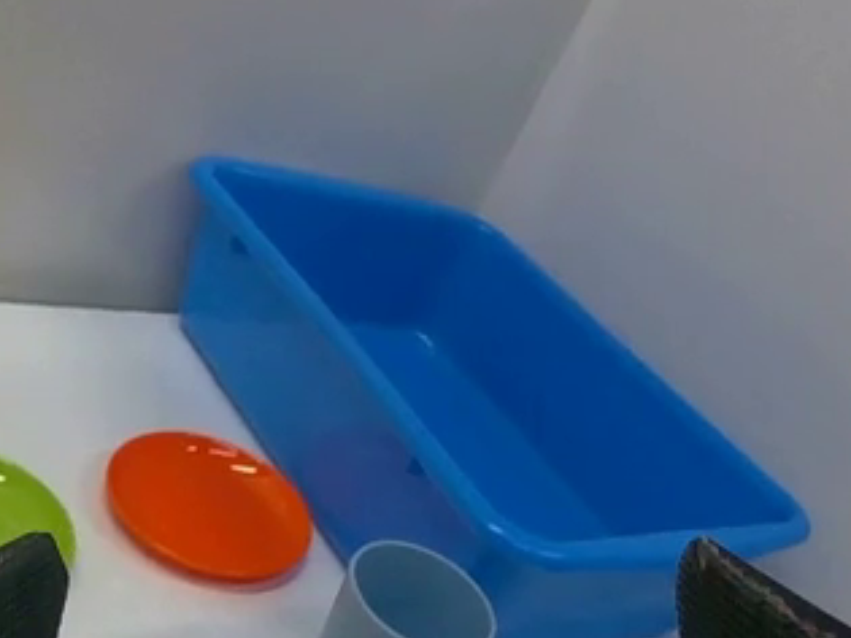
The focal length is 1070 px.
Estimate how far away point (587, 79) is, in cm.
106.2
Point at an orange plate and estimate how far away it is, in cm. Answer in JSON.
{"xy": [198, 501], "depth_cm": 75.3}
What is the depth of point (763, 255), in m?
0.941
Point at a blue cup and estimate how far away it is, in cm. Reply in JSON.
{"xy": [420, 612], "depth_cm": 61.1}
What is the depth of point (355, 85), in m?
0.963
